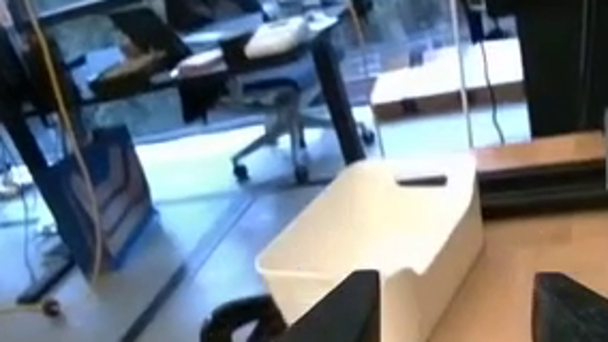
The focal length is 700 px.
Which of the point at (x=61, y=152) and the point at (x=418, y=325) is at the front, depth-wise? point at (x=418, y=325)
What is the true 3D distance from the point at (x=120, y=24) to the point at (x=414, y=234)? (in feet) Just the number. 6.4
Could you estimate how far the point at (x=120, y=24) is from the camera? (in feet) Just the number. 7.9
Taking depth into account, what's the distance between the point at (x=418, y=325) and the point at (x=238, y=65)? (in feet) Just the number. 5.2
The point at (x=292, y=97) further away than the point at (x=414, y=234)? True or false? true
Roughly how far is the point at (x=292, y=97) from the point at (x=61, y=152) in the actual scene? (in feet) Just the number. 3.2
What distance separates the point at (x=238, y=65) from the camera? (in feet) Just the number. 6.6
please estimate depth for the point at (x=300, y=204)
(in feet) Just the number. 9.5
